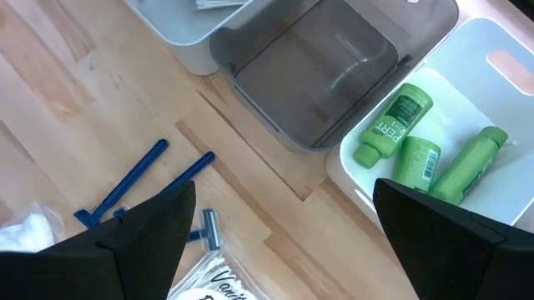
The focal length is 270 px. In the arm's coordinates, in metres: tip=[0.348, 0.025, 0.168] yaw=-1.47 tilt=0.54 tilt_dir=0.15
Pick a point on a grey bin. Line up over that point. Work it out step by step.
Grey bin: at (319, 55)
Spot straight below the gripper: (280, 198)
Gap right in the image ≈ 0.046 m
Gap up in the image ≈ 0.160 m
Image right, in the arm's axes = (cos(yaw), sin(yaw)) = (cos(-1.47), sin(-1.47)) = (0.101, -0.995)
Image up, in the arm's axes = (-sin(yaw), cos(yaw)) = (0.995, 0.101)
Move = gap right · image right + gap up · image up = 0.046 · (0.101, -0.995) + 0.160 · (0.995, 0.101) = (0.164, -0.030) m
New position = tip + move = (0.348, 0.025) + (0.164, -0.030) = (0.512, -0.005) m
Distance to move = √(0.164² + (-0.030)²) = 0.167 m
Lined up before the move (within 0.02 m)? 0.167 ≥ 0.02, so no
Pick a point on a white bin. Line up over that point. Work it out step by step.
White bin: at (479, 100)
Spot straight below the gripper: (280, 198)
Gap right in the image ≈ 0.218 m
Gap up in the image ≈ 0.105 m
Image right, in the arm's axes = (cos(yaw), sin(yaw)) = (cos(-1.47), sin(-1.47)) = (0.101, -0.995)
Image up, in the arm's axes = (-sin(yaw), cos(yaw)) = (0.995, 0.101)
Move = gap right · image right + gap up · image up = 0.218 · (0.101, -0.995) + 0.105 · (0.995, 0.101) = (0.126, -0.206) m
New position = tip + move = (0.348, 0.025) + (0.126, -0.206) = (0.474, -0.181) m
Distance to move = √(0.126² + (-0.206)²) = 0.241 m
Lined up before the move (within 0.02 m)? 0.241 ≥ 0.02, so no
